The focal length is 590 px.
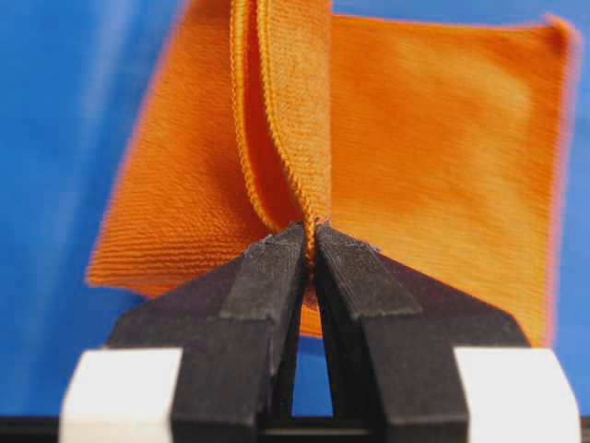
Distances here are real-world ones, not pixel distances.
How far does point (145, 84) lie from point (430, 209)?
0.140 meters

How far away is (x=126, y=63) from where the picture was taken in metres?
0.274

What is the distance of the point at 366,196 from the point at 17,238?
14.7 centimetres

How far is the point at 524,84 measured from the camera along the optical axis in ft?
0.811

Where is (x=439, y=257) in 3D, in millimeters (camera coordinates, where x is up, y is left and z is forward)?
(-15, -59, 222)

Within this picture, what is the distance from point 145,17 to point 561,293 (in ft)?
0.725

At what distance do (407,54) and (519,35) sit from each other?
49mm

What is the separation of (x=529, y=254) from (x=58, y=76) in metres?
0.220

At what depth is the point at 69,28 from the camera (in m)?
0.283

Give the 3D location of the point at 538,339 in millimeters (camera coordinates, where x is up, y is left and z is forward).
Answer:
(-44, -92, 210)

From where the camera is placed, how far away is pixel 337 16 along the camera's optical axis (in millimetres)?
264

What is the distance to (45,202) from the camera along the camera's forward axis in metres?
0.253

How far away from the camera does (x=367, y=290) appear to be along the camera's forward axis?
0.298 ft

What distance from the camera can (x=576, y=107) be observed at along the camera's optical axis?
0.244m

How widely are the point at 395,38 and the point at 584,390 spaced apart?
16.1 centimetres

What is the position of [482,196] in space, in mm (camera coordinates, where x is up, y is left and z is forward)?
(9, -78, 230)

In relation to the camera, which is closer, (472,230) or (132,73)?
(472,230)

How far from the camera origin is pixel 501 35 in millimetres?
253

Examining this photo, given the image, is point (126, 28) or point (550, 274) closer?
point (550, 274)

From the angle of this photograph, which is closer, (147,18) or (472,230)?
(472,230)

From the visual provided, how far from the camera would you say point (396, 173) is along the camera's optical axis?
0.773 feet
